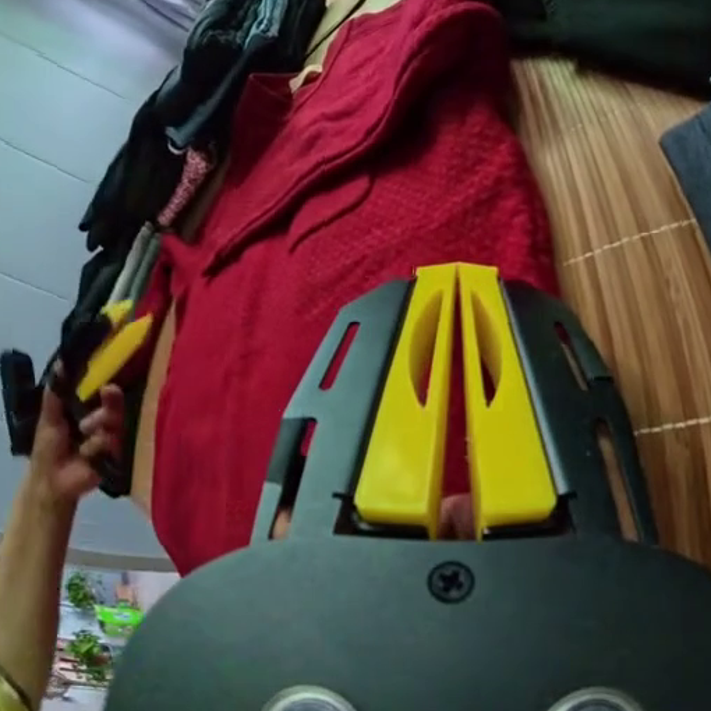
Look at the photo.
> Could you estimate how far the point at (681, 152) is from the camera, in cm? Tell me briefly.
Depth: 10.2 cm.
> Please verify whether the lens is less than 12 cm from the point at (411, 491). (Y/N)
Y
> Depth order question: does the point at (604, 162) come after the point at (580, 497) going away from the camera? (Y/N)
Y
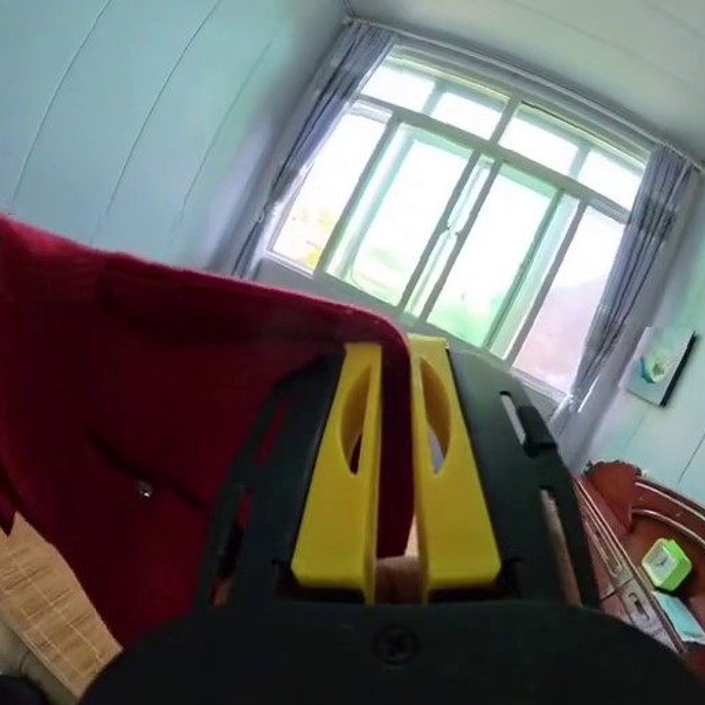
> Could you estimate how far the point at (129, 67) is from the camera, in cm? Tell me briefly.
Depth: 155.3 cm.
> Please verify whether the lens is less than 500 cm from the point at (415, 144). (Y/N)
Y
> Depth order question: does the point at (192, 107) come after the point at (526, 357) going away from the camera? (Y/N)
N
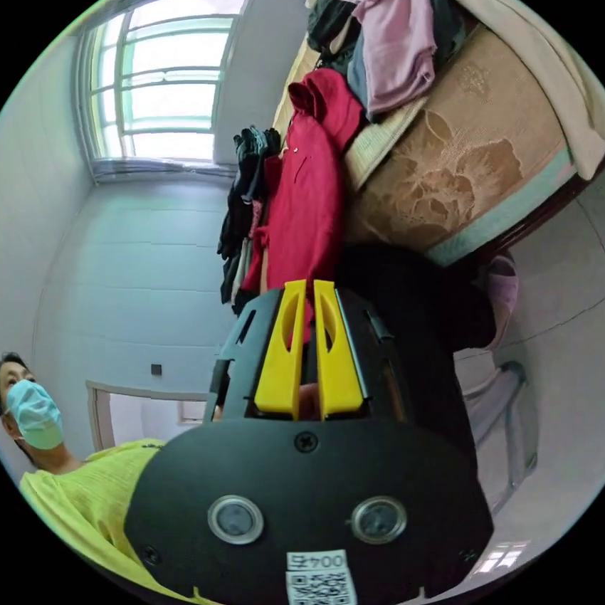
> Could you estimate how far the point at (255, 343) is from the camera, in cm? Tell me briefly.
Depth: 8.1 cm.
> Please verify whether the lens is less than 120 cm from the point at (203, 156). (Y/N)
N
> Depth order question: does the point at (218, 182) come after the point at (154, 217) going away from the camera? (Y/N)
Y
